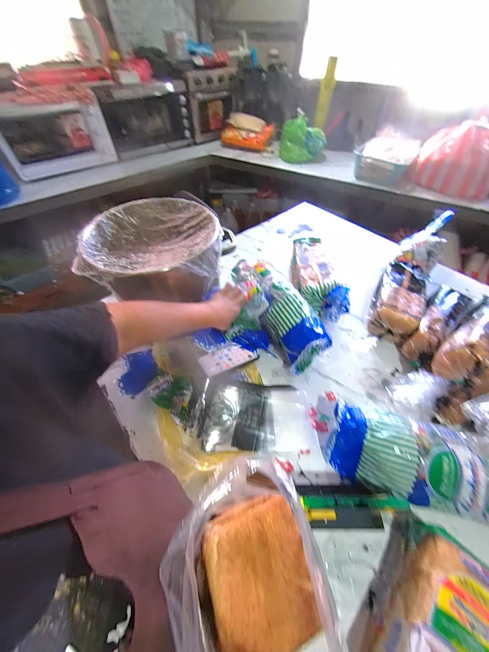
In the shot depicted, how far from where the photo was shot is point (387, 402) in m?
0.599

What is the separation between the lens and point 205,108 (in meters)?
2.034

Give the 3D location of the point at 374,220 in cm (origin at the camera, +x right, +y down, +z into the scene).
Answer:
(93.3, -75.7, 169.7)

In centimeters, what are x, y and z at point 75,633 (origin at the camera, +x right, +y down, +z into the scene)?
(-10.4, 19.0, 14.6)

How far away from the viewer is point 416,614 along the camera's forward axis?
32.0 cm

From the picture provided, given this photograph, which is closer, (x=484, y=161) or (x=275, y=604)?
(x=275, y=604)

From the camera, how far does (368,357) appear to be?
0.681 m

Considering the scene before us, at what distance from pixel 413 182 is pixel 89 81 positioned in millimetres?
2035

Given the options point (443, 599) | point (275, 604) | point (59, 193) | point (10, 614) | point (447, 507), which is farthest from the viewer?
point (59, 193)

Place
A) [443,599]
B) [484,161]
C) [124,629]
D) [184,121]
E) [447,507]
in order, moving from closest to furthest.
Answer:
[124,629] → [443,599] → [447,507] → [484,161] → [184,121]

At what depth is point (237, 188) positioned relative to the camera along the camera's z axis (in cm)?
209.2

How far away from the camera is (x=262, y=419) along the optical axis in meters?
0.561

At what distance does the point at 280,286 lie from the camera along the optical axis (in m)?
0.676

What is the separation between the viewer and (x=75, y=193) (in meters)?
1.607

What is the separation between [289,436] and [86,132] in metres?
1.983

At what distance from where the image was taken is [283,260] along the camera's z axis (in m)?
1.240

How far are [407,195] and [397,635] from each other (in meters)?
1.873

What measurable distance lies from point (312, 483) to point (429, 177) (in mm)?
1800

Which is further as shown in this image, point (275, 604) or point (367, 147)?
point (367, 147)

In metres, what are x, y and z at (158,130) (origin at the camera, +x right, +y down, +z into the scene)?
(-0.638, -1.445, 1.748)

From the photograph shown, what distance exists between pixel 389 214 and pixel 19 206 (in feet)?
7.711

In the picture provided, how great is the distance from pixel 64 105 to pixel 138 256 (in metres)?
1.660

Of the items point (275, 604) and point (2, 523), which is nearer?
point (2, 523)
